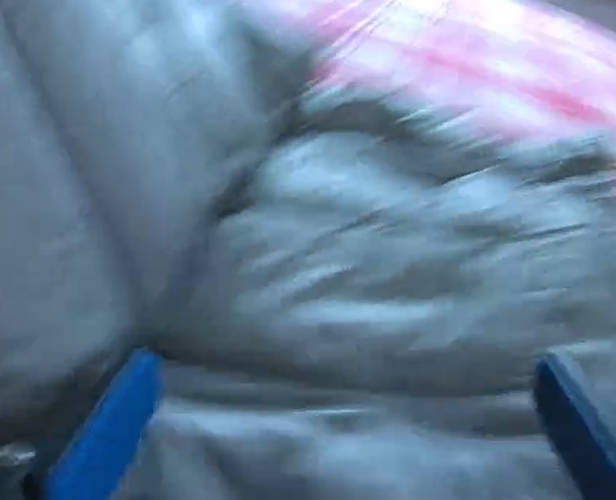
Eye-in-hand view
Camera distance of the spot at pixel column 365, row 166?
Looking through the camera, the spot at pixel column 365, row 166 is about 27 cm away.
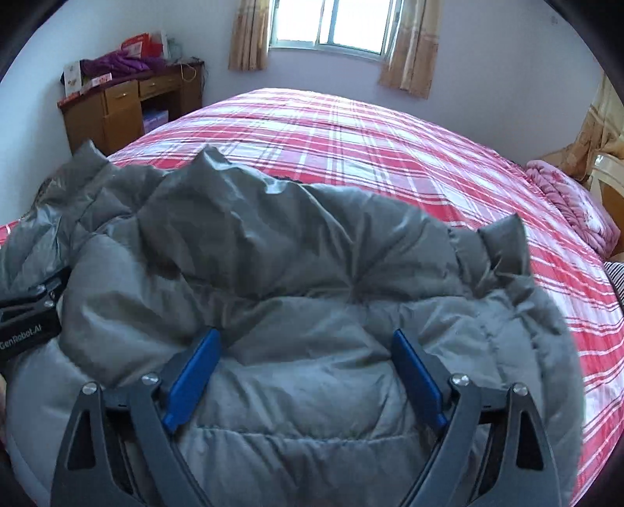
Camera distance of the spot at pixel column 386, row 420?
Looking through the camera, the spot at pixel column 386, row 420 is about 8 cm away.
